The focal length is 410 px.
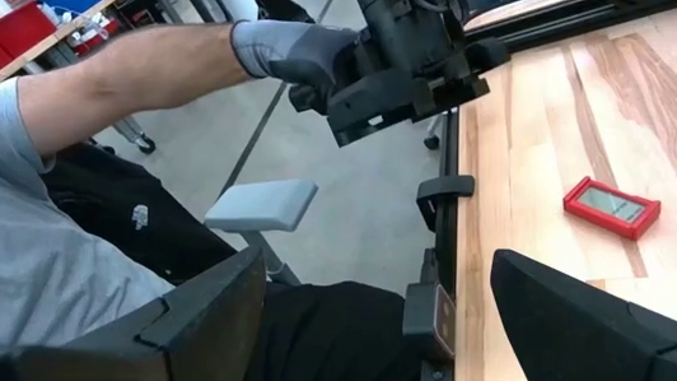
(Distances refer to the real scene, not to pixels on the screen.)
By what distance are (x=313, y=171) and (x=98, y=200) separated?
4.597ft

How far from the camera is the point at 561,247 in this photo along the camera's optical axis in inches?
13.71

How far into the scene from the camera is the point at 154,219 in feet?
2.758

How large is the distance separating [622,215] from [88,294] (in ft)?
1.870

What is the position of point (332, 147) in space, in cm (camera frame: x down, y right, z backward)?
(-23.3, -3.0, -224.3)

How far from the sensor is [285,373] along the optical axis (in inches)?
21.83

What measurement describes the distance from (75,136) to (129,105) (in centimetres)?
8.8

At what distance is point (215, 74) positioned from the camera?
42.2cm

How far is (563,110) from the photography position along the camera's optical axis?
18.23 inches

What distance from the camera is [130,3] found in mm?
3356

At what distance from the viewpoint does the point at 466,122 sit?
0.522 metres

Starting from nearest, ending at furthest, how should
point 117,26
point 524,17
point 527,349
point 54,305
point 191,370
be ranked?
point 191,370 → point 527,349 → point 54,305 → point 524,17 → point 117,26

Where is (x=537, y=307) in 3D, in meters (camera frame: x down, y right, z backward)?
(0.024, 0.041, -0.085)

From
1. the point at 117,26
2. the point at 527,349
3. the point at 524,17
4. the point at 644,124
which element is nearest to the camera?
the point at 527,349

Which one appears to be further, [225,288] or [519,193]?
[519,193]

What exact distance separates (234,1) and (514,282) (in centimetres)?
433.3

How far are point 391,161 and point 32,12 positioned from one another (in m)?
2.466

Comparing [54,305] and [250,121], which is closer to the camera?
[54,305]

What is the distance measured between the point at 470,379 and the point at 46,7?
3431 mm

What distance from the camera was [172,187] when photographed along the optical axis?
2.704 meters

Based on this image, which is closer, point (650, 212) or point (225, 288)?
point (225, 288)

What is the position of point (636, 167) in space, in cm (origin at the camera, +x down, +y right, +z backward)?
(-2.1, 27.2, -37.1)

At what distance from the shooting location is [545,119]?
46.6 centimetres
